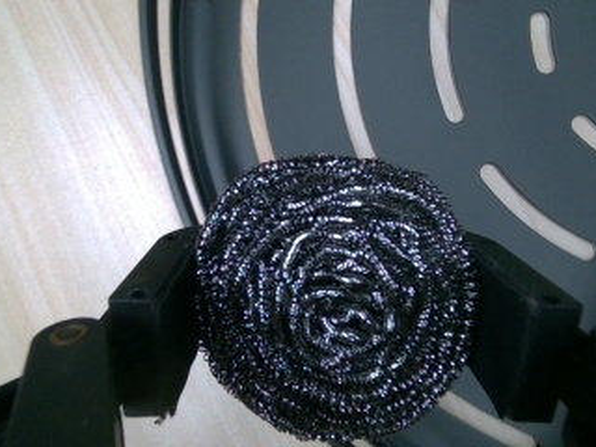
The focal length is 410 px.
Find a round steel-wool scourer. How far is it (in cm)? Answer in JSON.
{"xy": [339, 293], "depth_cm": 6.6}
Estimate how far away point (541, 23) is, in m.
0.164
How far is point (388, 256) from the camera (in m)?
0.065
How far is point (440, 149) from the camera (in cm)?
16.7
